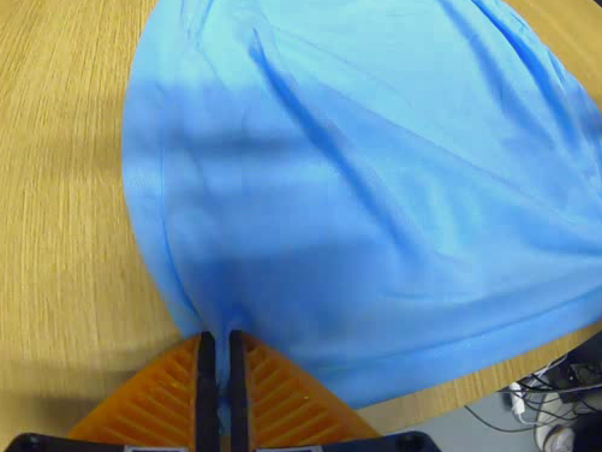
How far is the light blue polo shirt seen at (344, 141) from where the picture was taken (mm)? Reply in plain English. The range from the camera to the light blue polo shirt seen at (344, 141) is 184 millimetres.
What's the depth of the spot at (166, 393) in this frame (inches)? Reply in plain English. The estimated depth of the spot at (166, 393) from the camera is 4.0 inches.
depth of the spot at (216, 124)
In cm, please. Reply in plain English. In this image, the depth of the spot at (216, 124) is roughly 18.4 centimetres.
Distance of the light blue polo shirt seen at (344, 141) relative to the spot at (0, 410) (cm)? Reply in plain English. The spot at (0, 410) and the light blue polo shirt seen at (344, 141) are 22.2 centimetres apart.
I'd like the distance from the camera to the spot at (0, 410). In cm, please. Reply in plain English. The spot at (0, 410) sits 11.5 centimetres from the camera.
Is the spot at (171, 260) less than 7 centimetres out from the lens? no
